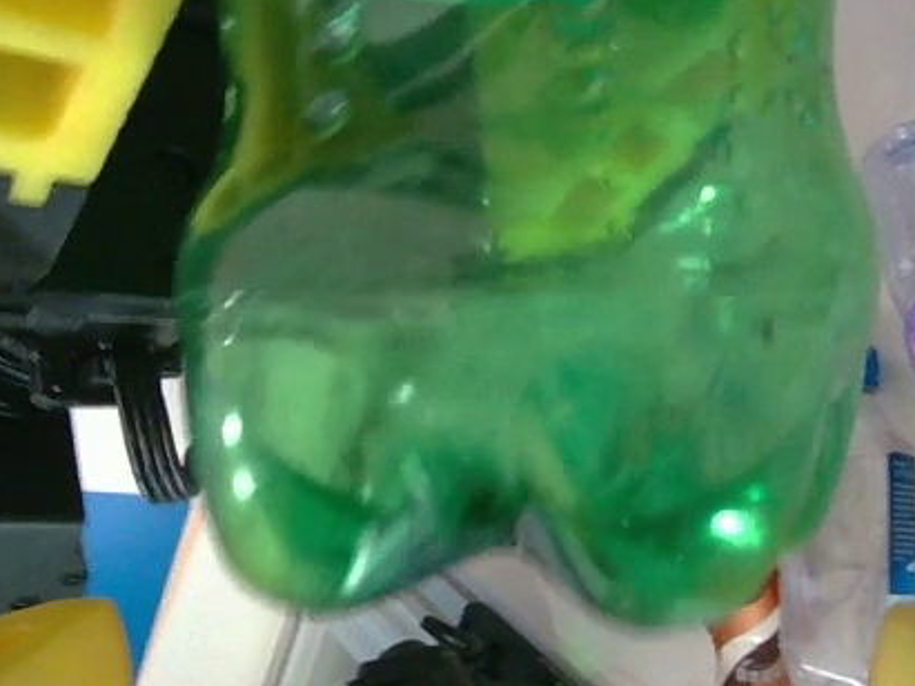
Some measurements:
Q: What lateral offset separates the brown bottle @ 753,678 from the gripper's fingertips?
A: Best guess: 12.5 centimeters to the right.
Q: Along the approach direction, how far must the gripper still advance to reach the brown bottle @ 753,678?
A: Estimated 23.5 centimeters.
